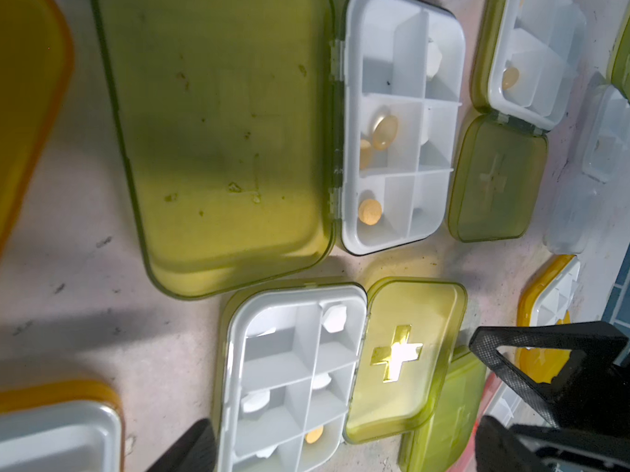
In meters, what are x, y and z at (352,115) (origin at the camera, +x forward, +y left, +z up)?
(0.119, -0.015, 0.043)

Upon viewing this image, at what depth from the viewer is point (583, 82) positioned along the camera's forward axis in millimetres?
238

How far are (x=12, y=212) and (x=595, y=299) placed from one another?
2.140ft

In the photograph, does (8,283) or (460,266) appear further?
(460,266)

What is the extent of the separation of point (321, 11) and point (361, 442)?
0.212 meters

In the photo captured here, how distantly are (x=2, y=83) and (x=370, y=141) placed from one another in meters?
0.107

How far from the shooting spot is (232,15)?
3.91 inches

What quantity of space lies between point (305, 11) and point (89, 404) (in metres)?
0.137

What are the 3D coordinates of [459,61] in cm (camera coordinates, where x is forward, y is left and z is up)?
(13.7, -6.6, 7.4)

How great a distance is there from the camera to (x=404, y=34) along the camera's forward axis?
12.0cm

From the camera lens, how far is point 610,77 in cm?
25.8

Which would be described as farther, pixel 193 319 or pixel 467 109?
pixel 467 109

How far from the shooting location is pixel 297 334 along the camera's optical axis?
140 millimetres

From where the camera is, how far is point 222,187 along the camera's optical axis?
11.1 cm

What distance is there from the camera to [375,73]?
0.121 m

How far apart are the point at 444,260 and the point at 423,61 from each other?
0.386 ft

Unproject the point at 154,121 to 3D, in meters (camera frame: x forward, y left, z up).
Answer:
(0.097, 0.046, 0.031)

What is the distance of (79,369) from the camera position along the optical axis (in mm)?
105

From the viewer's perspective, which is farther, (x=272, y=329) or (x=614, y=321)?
(x=614, y=321)

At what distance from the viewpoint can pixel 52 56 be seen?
82 millimetres

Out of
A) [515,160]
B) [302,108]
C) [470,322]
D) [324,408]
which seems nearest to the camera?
[302,108]

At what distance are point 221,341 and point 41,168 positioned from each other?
0.076m

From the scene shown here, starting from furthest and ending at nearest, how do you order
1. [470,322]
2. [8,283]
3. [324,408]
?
[470,322]
[324,408]
[8,283]
